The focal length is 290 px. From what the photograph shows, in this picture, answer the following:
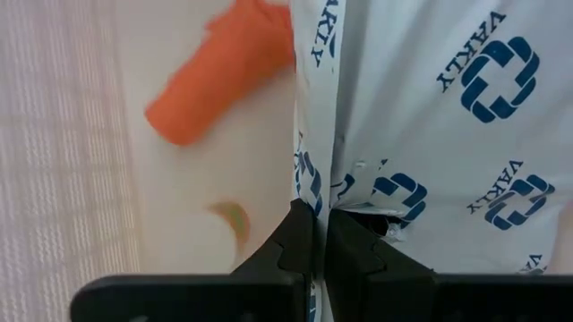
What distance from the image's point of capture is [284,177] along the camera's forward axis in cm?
25.5

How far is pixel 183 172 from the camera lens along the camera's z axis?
25.8 cm

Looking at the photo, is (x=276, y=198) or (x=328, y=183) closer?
(x=328, y=183)

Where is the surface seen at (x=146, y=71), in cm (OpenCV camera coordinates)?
(-12.7, -8.2, 25.6)

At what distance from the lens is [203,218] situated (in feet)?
0.84

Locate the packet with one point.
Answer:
(430, 134)

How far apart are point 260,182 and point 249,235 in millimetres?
47

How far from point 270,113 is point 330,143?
0.17 meters

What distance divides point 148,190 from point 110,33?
12.9 cm

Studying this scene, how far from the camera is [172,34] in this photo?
264 millimetres

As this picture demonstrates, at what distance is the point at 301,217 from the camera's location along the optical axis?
0.293ft

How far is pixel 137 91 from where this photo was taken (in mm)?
253

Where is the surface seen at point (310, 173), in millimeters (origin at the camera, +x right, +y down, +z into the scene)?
(7, 3, 98)

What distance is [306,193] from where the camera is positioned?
3.98 inches

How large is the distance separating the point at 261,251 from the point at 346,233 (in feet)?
0.08

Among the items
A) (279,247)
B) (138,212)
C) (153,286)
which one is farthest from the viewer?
(138,212)

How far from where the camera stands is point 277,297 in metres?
0.04

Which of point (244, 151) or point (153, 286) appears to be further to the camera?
point (244, 151)
